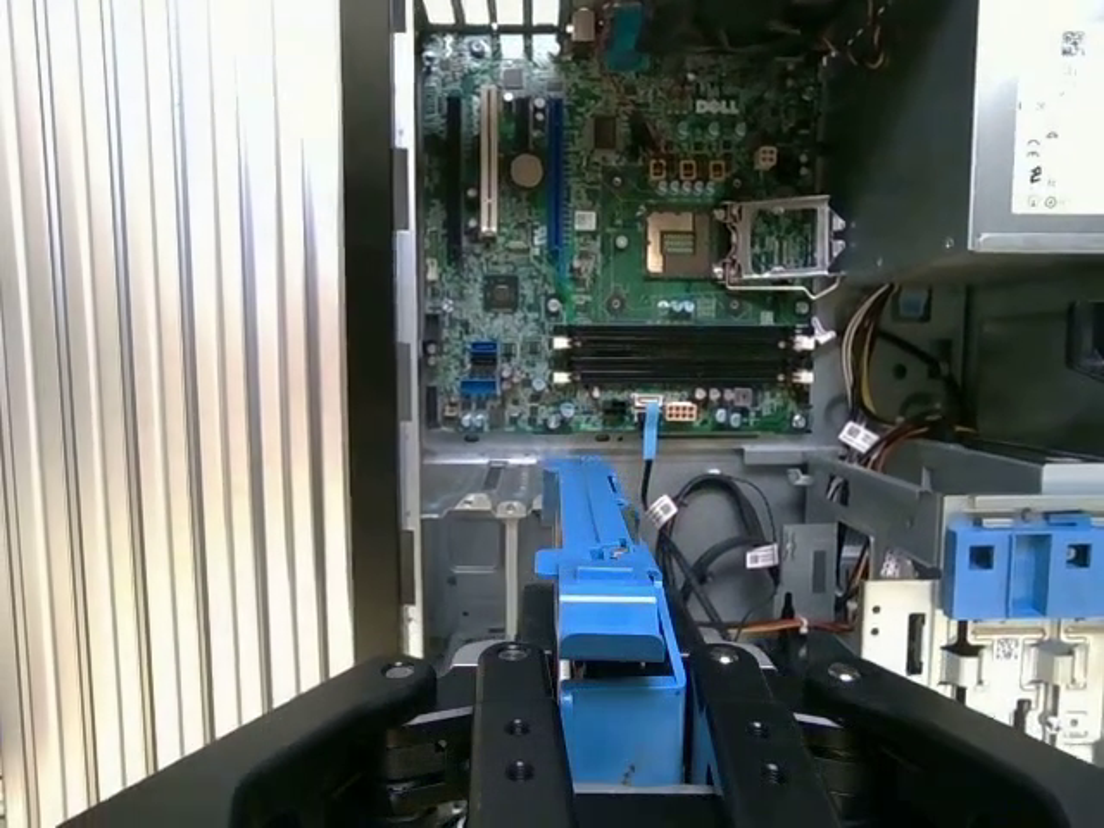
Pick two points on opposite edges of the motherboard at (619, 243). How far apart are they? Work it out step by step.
True span ≈ 23.0 cm
Opposite edges: (619, 38), (619, 430)
Apparent span = 430 − 38 = 392 px
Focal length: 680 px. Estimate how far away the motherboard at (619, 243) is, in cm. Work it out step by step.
Depth = focal length × true span / apparent span = 680 × 23.0 / 392 = 39.9 cm
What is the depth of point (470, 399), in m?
0.429
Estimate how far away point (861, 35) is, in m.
0.361
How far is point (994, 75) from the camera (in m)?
0.282
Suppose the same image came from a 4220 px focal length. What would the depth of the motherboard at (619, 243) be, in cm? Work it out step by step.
Depth = focal length × true span / apparent span = 4220 × 23.0 / 392 = 247.6 cm
